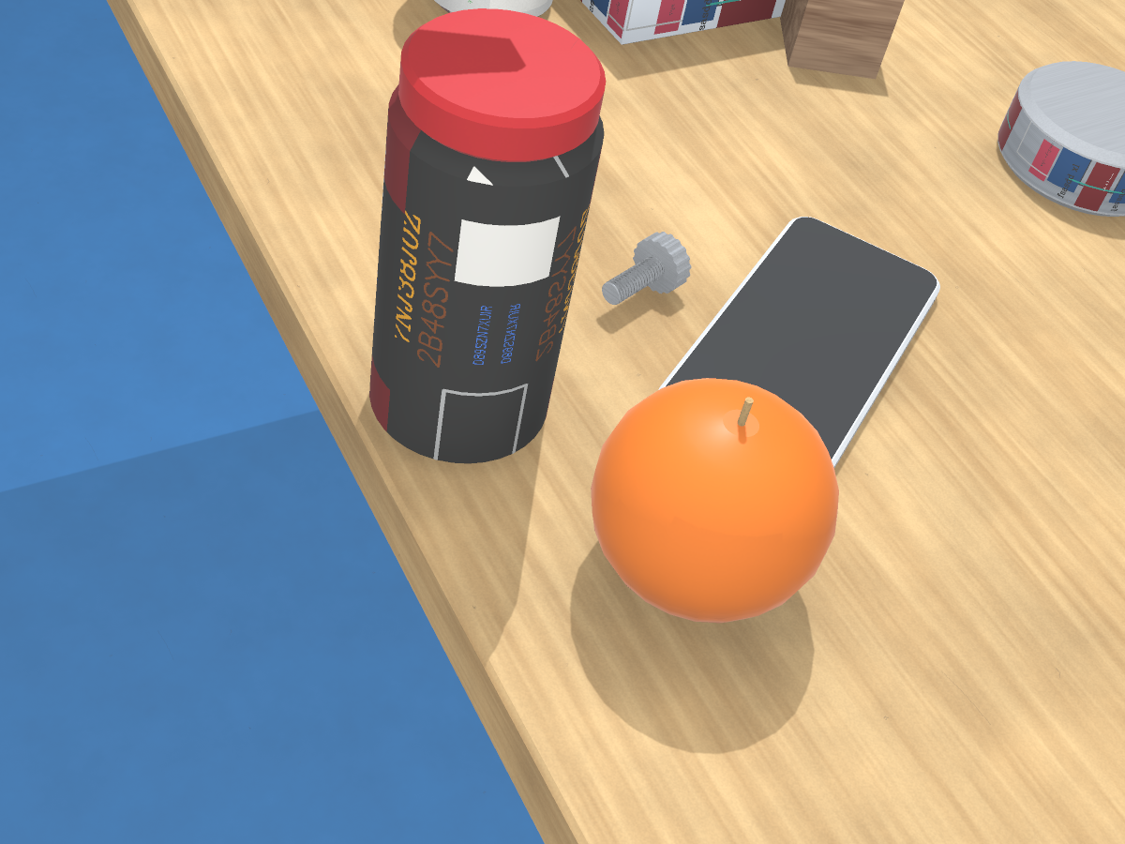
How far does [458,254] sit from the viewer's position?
0.407 metres

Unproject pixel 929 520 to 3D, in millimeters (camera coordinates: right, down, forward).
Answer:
(134, 36, 498)

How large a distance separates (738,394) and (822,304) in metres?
0.150

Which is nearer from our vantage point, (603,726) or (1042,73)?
(603,726)

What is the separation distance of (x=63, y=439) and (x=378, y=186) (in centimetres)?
108.9

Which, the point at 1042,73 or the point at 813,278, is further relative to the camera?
the point at 1042,73

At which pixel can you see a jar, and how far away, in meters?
[481,229], 0.399 meters

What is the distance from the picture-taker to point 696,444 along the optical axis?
0.409 meters

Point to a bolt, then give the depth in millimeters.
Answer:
(651, 268), 547 millimeters

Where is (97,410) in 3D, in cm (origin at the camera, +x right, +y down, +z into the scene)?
(-53.9, -1.4, 158.5)

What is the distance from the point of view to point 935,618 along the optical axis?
1.536 ft

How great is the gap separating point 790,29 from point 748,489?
0.375 meters

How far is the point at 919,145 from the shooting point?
2.182ft

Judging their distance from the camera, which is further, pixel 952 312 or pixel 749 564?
pixel 952 312

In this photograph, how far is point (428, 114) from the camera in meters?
0.383

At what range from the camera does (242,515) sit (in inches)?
59.61

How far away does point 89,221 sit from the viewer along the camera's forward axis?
1.800m

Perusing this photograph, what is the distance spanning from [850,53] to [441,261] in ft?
1.183

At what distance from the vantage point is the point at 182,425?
1.589 metres
